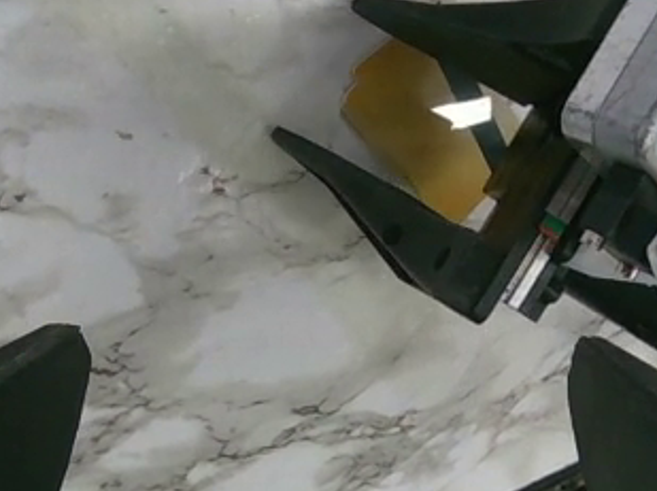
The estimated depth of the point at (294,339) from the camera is 35.8 cm.
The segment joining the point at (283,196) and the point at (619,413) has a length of 22.8 cm.
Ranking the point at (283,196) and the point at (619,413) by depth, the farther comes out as the point at (283,196).
